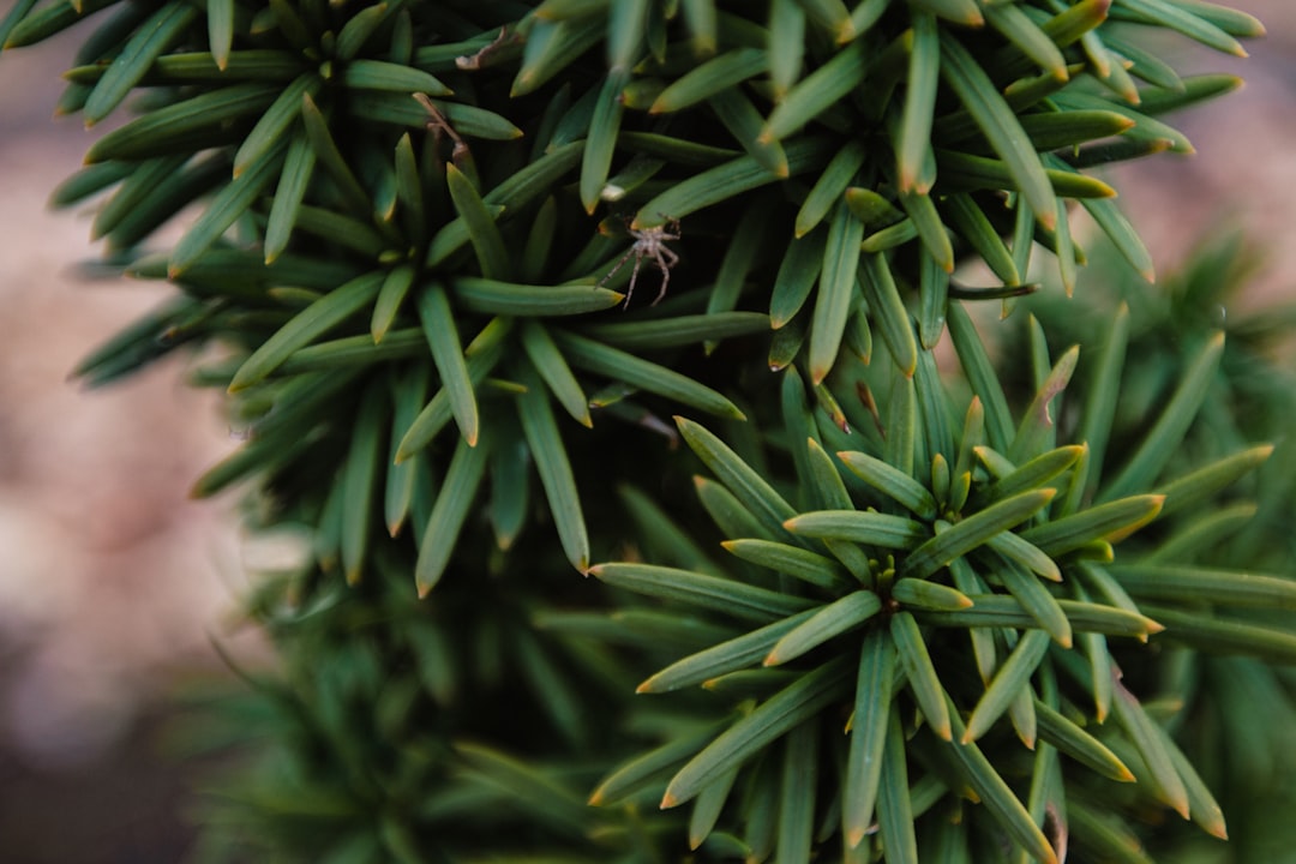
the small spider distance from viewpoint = 8 inches
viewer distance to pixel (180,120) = 8 inches
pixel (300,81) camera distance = 8 inches
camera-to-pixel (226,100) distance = 8 inches
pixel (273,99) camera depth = 8 inches
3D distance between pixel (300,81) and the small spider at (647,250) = 2 inches
